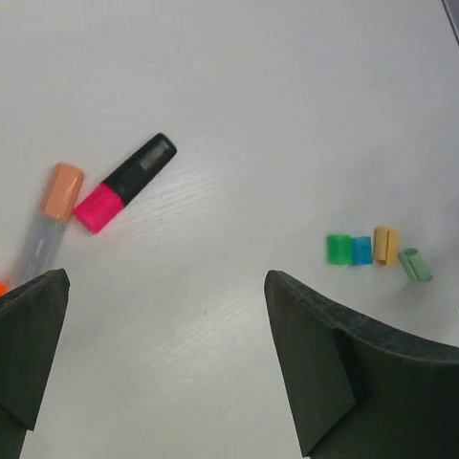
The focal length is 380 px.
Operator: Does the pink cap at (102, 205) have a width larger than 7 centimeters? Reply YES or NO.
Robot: NO
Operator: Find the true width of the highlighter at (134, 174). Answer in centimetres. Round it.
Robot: Something like 3 centimeters.
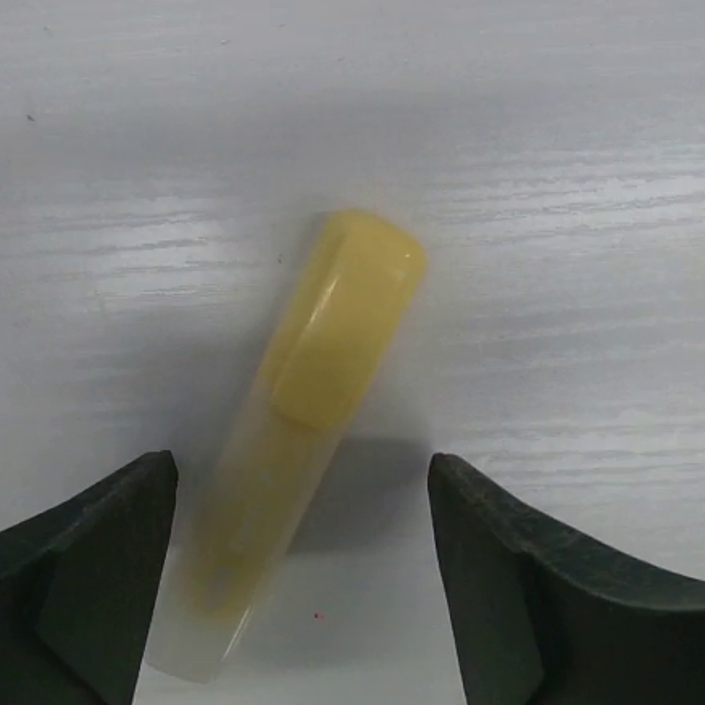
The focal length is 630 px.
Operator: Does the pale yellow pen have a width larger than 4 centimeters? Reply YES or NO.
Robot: NO
